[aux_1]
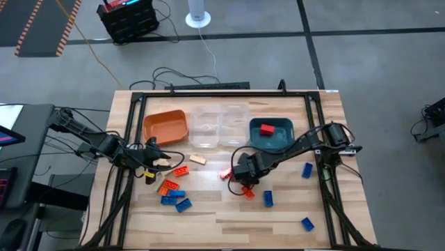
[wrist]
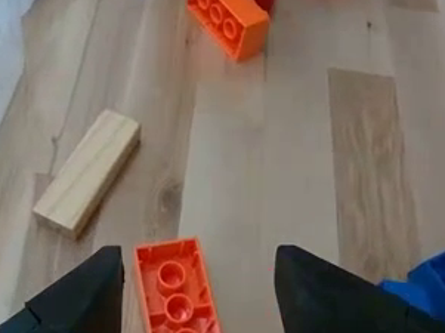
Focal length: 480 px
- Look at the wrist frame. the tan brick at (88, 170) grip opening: 2.8 cm
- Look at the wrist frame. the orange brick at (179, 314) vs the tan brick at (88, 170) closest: the orange brick
